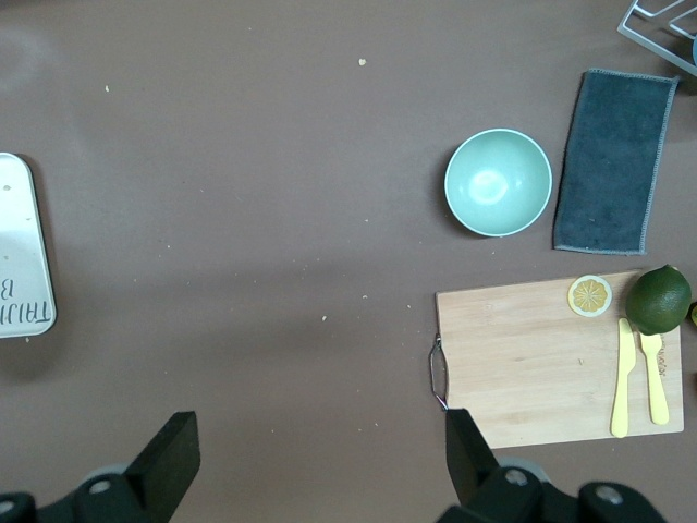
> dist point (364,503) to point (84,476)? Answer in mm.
Roughly 439 millimetres
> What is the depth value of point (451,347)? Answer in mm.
Roughly 594 millimetres
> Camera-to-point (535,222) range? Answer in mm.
Roughly 580 millimetres
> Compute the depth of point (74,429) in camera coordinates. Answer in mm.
Roughly 645 millimetres
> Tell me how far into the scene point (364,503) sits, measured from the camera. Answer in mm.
Roughly 638 millimetres
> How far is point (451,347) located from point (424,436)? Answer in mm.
Roughly 145 millimetres
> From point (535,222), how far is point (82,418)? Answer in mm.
Roughly 733 millimetres
